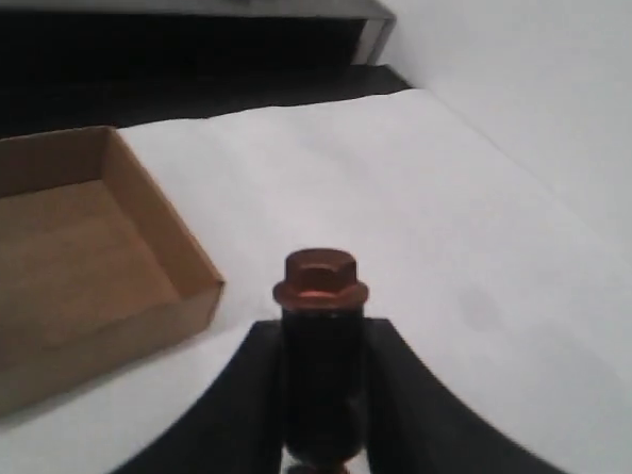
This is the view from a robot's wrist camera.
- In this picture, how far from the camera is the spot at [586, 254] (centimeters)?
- Around 54.4 centimeters.
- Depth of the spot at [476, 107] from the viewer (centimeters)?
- Around 67.6 centimeters.
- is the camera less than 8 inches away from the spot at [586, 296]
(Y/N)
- N.
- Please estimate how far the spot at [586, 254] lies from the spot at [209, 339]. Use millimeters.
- Around 407 millimeters.
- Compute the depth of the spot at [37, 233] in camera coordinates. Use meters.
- Around 0.332 meters.
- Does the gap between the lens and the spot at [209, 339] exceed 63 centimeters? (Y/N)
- N.
